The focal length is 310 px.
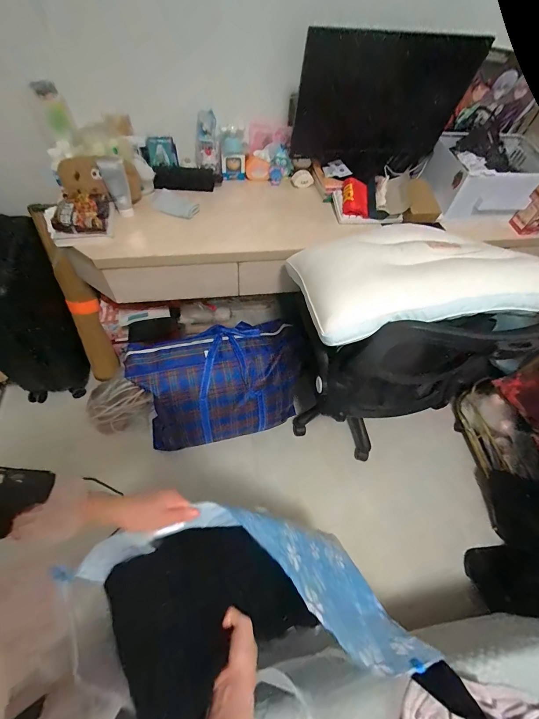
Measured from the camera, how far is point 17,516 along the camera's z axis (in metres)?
0.38

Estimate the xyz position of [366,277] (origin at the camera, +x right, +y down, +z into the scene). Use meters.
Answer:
(0.213, -0.180, 0.680)

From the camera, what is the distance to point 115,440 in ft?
4.28

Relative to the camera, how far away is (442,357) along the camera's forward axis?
0.88m

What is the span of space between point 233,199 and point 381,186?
485 millimetres

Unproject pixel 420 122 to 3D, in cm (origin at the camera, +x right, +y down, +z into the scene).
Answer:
(50.7, -79.6, 104.0)

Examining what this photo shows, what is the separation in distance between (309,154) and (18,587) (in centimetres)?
129.6

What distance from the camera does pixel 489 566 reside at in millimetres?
1108

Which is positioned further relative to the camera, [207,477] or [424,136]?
[207,477]

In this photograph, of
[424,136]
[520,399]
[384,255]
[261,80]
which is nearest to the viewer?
[384,255]

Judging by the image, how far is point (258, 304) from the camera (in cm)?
130.1

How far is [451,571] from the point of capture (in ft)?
3.83

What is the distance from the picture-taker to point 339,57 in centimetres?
83.9

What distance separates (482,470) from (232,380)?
1165 mm

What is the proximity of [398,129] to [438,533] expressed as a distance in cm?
157.2

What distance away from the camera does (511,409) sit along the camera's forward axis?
4.079 feet

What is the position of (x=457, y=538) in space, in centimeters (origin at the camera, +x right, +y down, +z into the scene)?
(78.7, 75.0, 130.0)

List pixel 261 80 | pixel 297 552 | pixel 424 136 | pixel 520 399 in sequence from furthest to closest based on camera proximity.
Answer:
pixel 520 399
pixel 424 136
pixel 261 80
pixel 297 552

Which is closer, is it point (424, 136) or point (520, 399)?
point (424, 136)

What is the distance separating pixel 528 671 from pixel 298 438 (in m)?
0.88

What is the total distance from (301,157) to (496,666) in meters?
1.47

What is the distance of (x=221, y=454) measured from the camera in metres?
1.32

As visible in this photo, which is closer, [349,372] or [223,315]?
[349,372]
